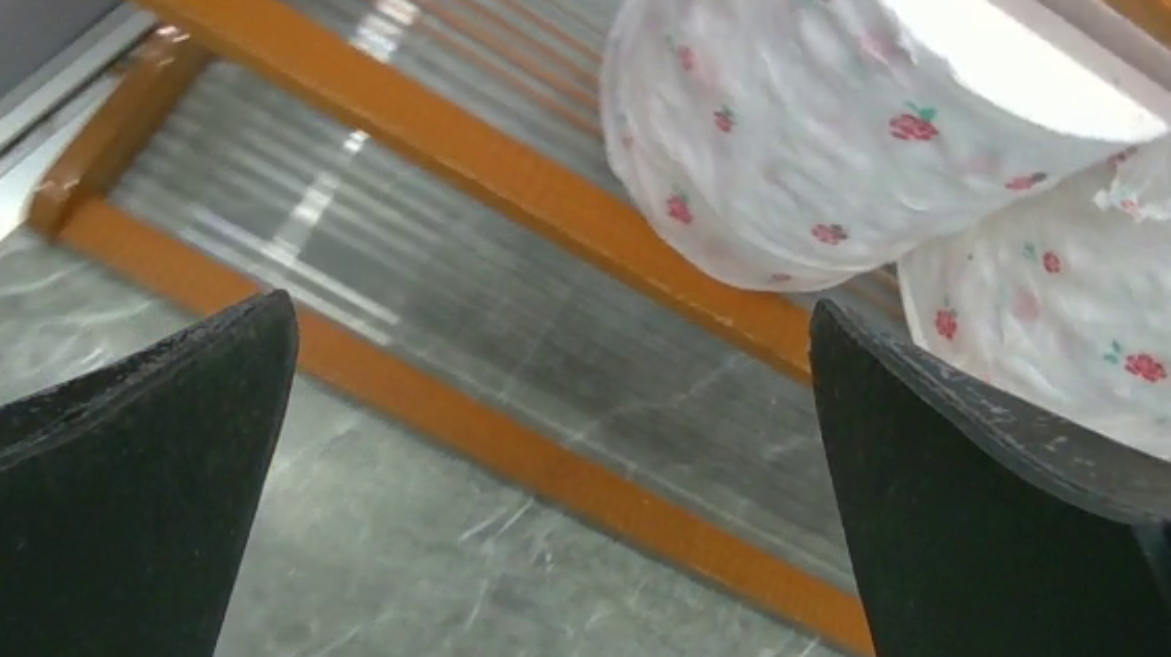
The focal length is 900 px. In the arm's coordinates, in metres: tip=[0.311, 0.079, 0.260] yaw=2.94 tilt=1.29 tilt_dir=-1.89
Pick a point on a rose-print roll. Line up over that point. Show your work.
Rose-print roll: pixel (855, 92)
Where the gripper would land: (343, 464)
Offset right in the picture: about 0.063 m
Offset up in the picture: about 0.053 m
Picture right, in the arm's axes = (cos(yaw), sin(yaw)) = (cos(2.94), sin(2.94)) = (-0.980, 0.200)
Picture up, in the arm's axes = (-sin(yaw), cos(yaw)) = (-0.200, -0.980)
Move = offset right * picture right + offset up * picture up = 0.063 * (-0.980, 0.200) + 0.053 * (-0.200, -0.980) = (-0.072, -0.039) m
New position = tip + move = (0.311, 0.079) + (-0.072, -0.039) = (0.239, 0.040) m
Distance to move = sqrt((-0.072)^2 + (-0.039)^2) = 0.082 m
Lined up to begin with (within 0.02 m)? 0.082 >= 0.02, so no
